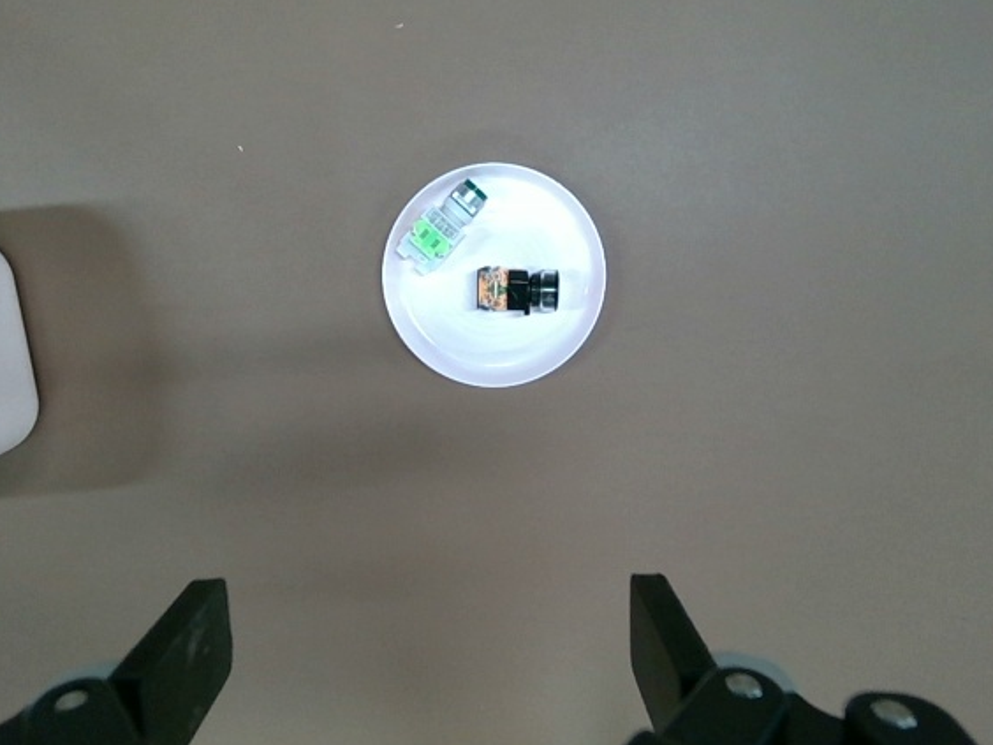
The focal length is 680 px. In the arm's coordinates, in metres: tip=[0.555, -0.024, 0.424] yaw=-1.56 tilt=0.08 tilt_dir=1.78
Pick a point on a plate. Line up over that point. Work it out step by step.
Plate: at (534, 228)
Going straight down, the gripper lands at: (494, 345)
Error right in the picture ≈ 0.034 m
Error up in the picture ≈ 0.099 m
Picture right, in the arm's axes = (cos(yaw), sin(yaw)) = (cos(-1.56), sin(-1.56)) = (0.011, -1.000)
Picture up, in the arm's axes = (-sin(yaw), cos(yaw)) = (1.000, 0.011)
Move = error right × picture right + error up × picture up = 0.034 × (0.011, -1.000) + 0.099 × (1.000, 0.011) = (0.099, -0.033) m
New position = tip + move = (0.555, -0.024) + (0.099, -0.033) = (0.654, -0.057) m
Distance to move = √(0.099² + (-0.033)²) = 0.104 m
Lined up before moving (within 0.02 m)? 0.104 ≥ 0.02, so no
